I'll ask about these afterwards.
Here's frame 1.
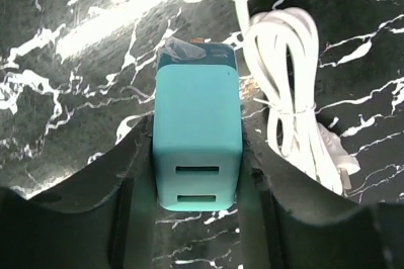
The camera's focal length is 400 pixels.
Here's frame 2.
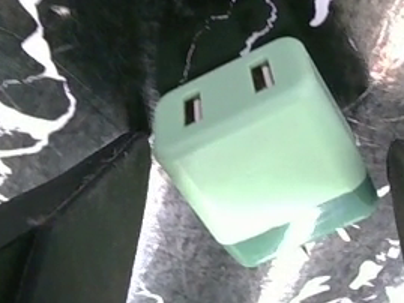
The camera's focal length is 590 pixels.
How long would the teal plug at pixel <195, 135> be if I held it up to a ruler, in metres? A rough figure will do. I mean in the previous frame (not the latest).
0.06 m.
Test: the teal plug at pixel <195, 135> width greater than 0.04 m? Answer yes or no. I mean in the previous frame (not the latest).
No.
